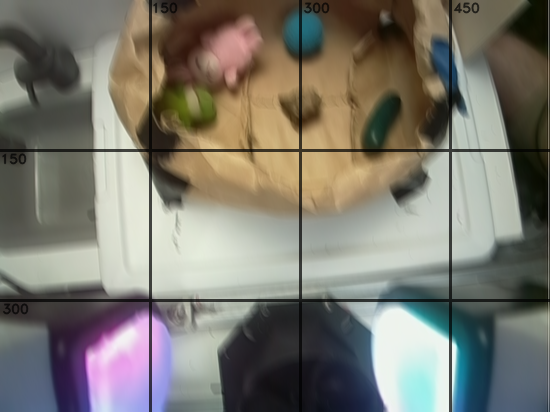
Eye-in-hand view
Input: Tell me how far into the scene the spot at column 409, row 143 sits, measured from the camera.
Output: approx. 11.6 inches
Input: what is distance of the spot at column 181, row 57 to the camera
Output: approx. 11.9 inches
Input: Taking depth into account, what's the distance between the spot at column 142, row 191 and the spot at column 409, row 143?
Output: approx. 11.3 inches
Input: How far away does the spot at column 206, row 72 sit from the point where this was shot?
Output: approx. 10.7 inches
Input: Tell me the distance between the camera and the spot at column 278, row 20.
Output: approx. 11.8 inches
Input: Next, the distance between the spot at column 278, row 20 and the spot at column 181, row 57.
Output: approx. 4.5 inches
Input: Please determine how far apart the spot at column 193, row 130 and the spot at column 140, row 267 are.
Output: approx. 6.1 inches
